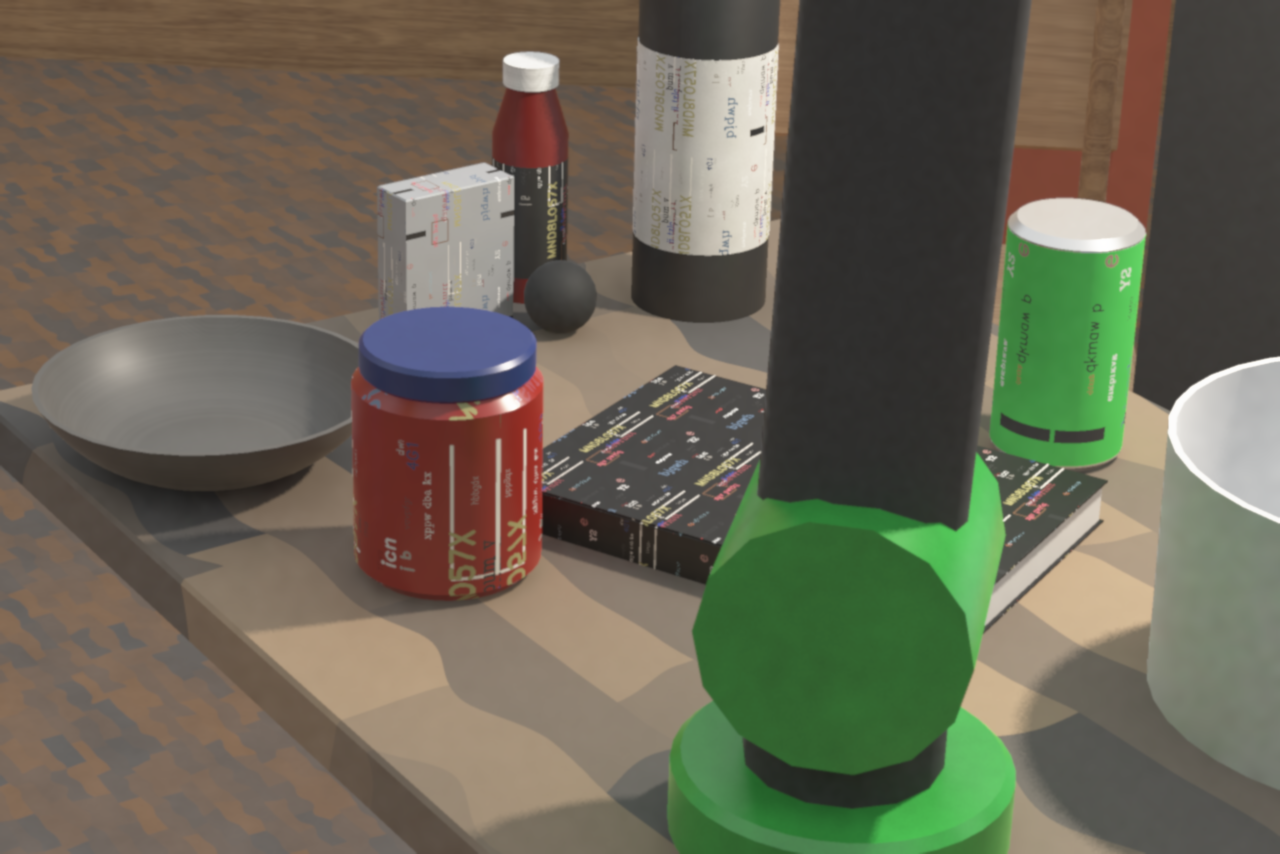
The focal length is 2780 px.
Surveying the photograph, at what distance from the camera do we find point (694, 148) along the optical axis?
4.888 ft

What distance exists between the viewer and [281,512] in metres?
1.30

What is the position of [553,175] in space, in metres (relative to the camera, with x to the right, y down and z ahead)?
(-0.047, -0.138, 1.523)

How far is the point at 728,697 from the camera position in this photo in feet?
3.25

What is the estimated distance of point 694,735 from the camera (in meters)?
1.06

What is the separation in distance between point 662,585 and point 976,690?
0.16 metres

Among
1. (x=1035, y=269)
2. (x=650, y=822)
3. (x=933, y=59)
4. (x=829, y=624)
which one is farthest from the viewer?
(x=1035, y=269)

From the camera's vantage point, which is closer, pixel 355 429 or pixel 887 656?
pixel 887 656

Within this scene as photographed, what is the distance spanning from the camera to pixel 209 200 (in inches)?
165.81

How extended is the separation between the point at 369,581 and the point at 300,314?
8.524 ft

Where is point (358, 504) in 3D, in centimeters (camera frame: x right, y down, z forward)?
(-12.5, 3.4, 123.1)

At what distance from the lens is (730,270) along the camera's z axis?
1522mm

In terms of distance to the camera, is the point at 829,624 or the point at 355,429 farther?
the point at 355,429

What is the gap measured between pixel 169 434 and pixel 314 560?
0.15 m

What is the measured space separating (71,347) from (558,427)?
0.804ft

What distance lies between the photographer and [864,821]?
39.80 inches

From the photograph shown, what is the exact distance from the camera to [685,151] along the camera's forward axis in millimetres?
1492
